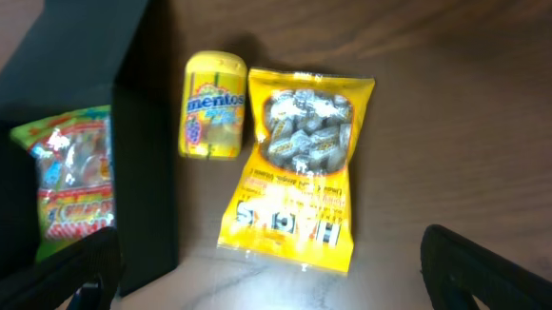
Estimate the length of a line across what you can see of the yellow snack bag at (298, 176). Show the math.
Actual size ~ 16.0 cm
Edge pixels: (283, 257), (317, 74)
Size in the image = sqrt((317 - 283)**2 + (257 - 74)**2) = 186 px
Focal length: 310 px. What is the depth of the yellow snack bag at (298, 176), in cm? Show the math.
Depth = focal length * actual size / size in the image = 310 * 16.0 / 186 = 26.7 cm
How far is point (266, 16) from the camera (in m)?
0.31
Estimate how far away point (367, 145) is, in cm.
27.1
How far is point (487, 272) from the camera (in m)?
0.07
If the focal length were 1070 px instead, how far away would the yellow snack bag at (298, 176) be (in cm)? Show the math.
Depth = focal length * actual size / size in the image = 1070 * 16.0 / 186 = 92.0 cm
